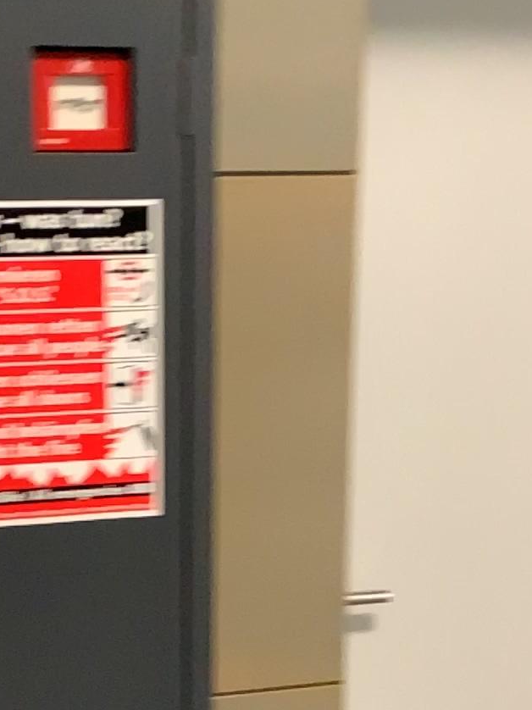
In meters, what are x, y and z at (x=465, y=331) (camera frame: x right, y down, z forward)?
(0.28, -0.03, 1.92)

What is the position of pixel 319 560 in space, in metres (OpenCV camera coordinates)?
(0.05, 0.20, 1.29)

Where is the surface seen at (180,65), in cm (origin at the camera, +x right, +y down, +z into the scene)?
(-8, -26, 122)

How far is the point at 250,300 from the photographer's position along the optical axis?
1.27m

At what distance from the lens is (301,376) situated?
1.27 metres

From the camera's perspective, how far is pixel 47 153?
1185 mm

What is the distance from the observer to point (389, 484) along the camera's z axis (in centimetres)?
191

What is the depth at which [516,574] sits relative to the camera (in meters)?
2.00

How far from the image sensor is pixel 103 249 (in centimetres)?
121

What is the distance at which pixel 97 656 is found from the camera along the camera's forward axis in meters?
1.27

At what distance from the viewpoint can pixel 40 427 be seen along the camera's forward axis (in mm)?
1216

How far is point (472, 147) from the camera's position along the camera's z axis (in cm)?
189
